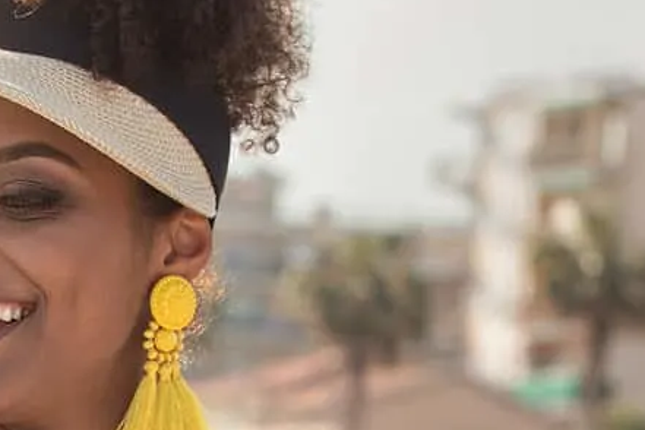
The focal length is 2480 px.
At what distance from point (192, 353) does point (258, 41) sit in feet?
1.00

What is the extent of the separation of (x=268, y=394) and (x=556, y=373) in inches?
304

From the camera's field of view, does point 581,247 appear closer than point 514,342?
Yes

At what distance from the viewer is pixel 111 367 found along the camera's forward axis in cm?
203

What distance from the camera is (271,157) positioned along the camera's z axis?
216cm

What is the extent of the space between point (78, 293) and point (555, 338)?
6102cm

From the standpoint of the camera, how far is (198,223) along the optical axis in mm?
2053

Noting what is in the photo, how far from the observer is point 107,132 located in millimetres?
1885

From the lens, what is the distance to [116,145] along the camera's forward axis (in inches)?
74.4

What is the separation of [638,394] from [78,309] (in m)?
59.5

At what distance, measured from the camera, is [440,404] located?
188 ft

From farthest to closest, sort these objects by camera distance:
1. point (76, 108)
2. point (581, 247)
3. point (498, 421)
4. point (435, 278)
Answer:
1. point (435, 278)
2. point (498, 421)
3. point (581, 247)
4. point (76, 108)

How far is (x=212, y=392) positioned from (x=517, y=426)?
8.64 meters

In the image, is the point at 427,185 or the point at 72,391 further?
the point at 427,185

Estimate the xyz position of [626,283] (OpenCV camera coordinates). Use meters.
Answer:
(5.60, 1.26, 46.12)

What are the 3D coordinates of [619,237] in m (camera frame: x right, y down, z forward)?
(5.62, 0.44, 47.47)

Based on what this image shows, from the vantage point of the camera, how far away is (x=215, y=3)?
1962mm

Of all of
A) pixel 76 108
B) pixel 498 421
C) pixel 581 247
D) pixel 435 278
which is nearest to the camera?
pixel 76 108

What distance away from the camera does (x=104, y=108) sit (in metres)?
1.90

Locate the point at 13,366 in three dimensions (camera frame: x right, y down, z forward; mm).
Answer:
(-240, 118, 1920)

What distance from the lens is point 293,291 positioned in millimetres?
47351

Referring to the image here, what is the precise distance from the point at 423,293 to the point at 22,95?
45568mm
